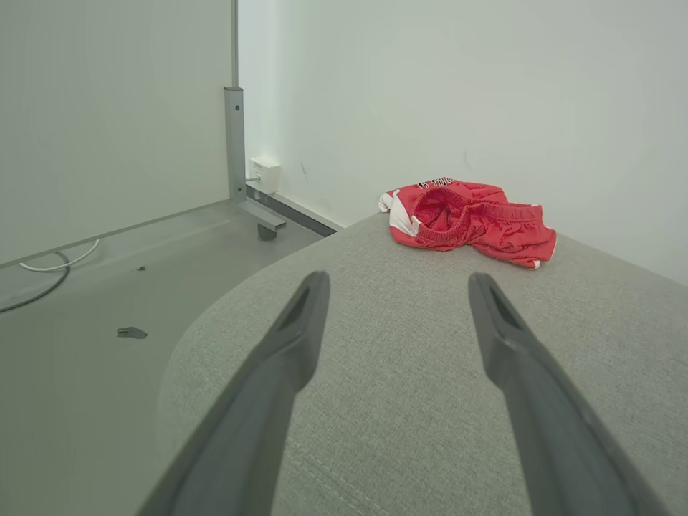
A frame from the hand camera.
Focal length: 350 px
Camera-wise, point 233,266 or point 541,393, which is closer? point 541,393
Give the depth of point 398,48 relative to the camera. 77 cm
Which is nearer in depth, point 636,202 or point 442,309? point 442,309
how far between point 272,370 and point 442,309 26 cm
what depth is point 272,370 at 8 cm
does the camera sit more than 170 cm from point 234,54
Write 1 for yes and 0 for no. 0
